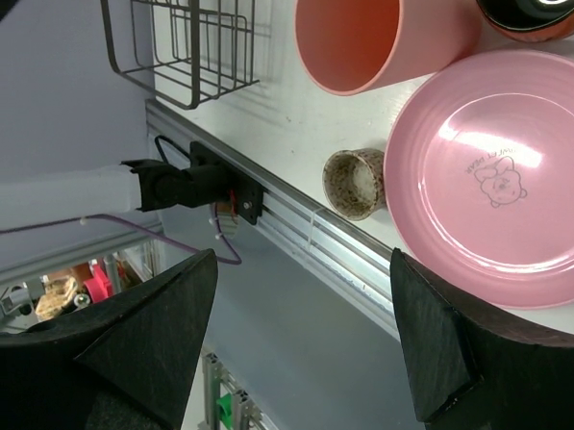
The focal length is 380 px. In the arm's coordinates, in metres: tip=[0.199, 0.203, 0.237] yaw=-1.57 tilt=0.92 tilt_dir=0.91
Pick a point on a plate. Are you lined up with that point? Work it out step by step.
Plate: at (500, 175)
Where the gripper would land if lowered straight down: (519, 163)
Error right in the image: about -0.013 m
Error up in the image: about -0.012 m
Image right, in the arm's axes = (cos(yaw), sin(yaw)) = (cos(-1.57), sin(-1.57)) = (0.001, -1.000)
Image up, in the arm's axes = (-sin(yaw), cos(yaw)) = (1.000, 0.001)
Move = error right * image right + error up * image up = -0.013 * (0.001, -1.000) + (-0.012) * (1.000, 0.001) = (-0.012, 0.013) m
New position = tip + move = (0.199, 0.203) + (-0.012, 0.013) = (0.187, 0.216) m
Length of the move = sqrt((-0.012)^2 + 0.013^2) = 0.018 m
Lined up (within 0.02 m)? 0.018 < 0.02, so yes
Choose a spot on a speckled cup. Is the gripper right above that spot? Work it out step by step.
Speckled cup: at (356, 183)
Where the gripper would land if lowered straight down: (519, 163)
Error right in the image: about -0.161 m
Error up in the image: about -0.050 m
Image right, in the arm's axes = (cos(yaw), sin(yaw)) = (cos(-1.57), sin(-1.57)) = (0.001, -1.000)
Image up, in the arm's axes = (-sin(yaw), cos(yaw)) = (1.000, 0.001)
Move = error right * image right + error up * image up = -0.161 * (0.001, -1.000) + (-0.050) * (1.000, 0.001) = (-0.050, 0.161) m
New position = tip + move = (0.199, 0.203) + (-0.050, 0.161) = (0.149, 0.364) m
Length of the move = sqrt((-0.050)^2 + 0.161^2) = 0.169 m
Lined up (within 0.02 m)? 0.169 >= 0.02, so no
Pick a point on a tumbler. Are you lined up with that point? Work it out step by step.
Tumbler: at (361, 31)
Where the gripper would land if lowered straight down: (519, 163)
Error right in the image: about -0.101 m
Error up in the image: about 0.096 m
Image right, in the arm's axes = (cos(yaw), sin(yaw)) = (cos(-1.57), sin(-1.57)) = (0.001, -1.000)
Image up, in the arm's axes = (-sin(yaw), cos(yaw)) = (1.000, 0.001)
Move = error right * image right + error up * image up = -0.101 * (0.001, -1.000) + 0.096 * (1.000, 0.001) = (0.096, 0.101) m
New position = tip + move = (0.199, 0.203) + (0.096, 0.101) = (0.295, 0.304) m
Length of the move = sqrt(0.096^2 + 0.101^2) = 0.139 m
Lined up (within 0.02 m)? 0.139 >= 0.02, so no
